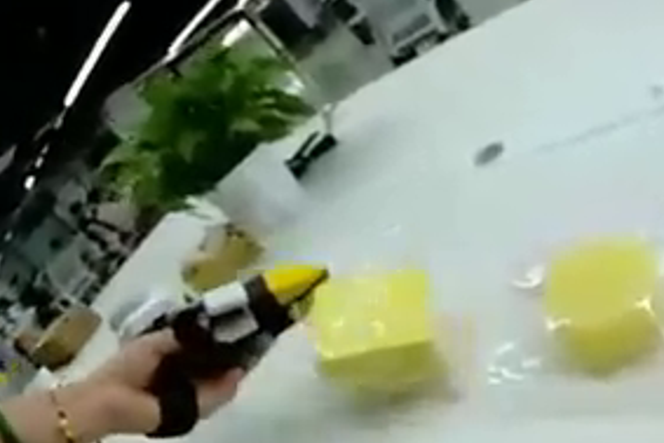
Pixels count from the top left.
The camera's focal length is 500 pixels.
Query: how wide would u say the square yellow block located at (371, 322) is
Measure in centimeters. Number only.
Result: 8.6
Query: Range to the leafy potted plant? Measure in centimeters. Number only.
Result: 77.6
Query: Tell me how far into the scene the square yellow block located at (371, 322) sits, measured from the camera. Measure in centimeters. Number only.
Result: 34.5
